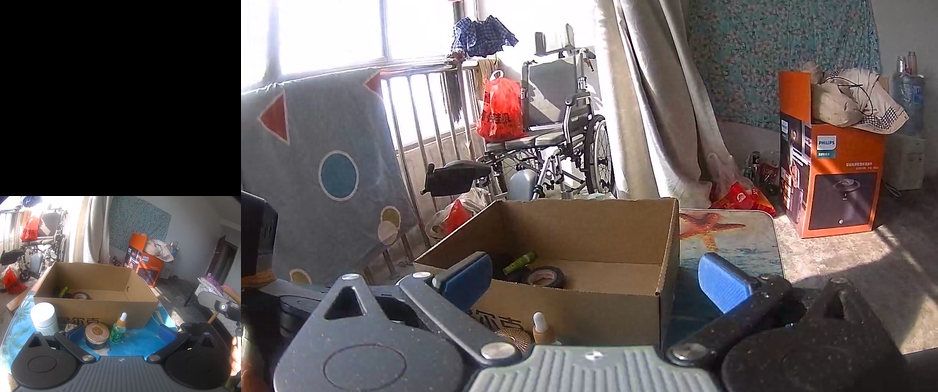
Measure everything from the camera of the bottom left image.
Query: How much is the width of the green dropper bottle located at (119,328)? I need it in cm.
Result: 3.3
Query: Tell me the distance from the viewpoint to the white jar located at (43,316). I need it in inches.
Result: 6.7
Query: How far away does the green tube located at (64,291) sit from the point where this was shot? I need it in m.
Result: 0.388
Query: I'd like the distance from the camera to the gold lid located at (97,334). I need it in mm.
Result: 249
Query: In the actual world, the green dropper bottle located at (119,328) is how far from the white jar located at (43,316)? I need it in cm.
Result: 17.2
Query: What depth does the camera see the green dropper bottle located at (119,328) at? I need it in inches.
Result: 10.5
